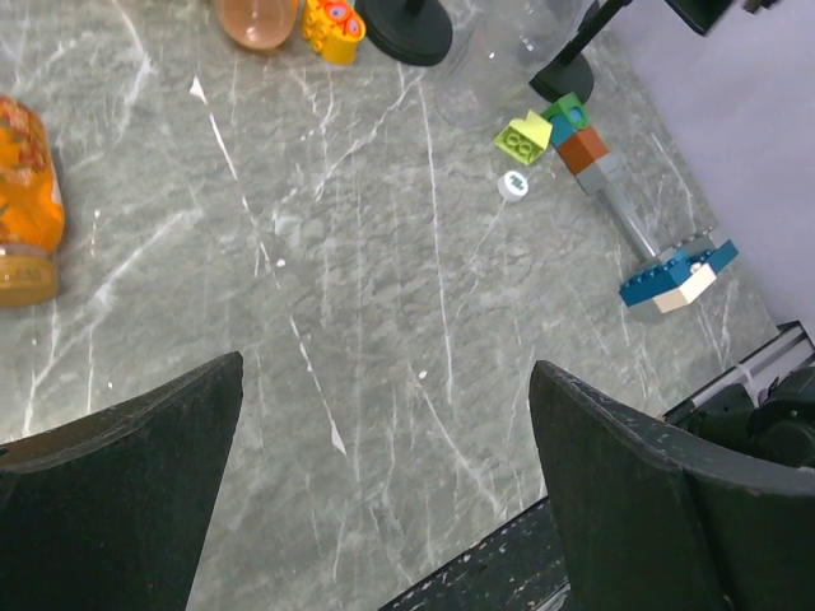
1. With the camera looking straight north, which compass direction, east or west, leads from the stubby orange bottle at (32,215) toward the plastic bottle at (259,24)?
East.
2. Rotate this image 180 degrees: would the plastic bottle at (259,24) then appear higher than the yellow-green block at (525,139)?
No.
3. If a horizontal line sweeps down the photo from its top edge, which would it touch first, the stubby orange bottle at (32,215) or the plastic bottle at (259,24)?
The plastic bottle.
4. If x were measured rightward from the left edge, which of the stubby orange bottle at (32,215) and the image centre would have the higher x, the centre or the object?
The centre.
